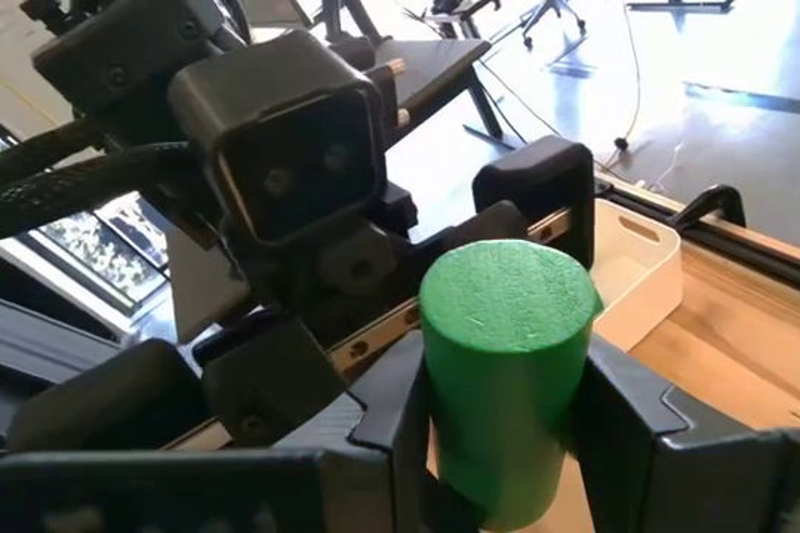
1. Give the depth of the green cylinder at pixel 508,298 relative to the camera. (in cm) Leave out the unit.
7.8
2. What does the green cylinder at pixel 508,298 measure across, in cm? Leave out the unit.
2.5
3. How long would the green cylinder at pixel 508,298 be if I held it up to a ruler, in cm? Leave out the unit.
5.3
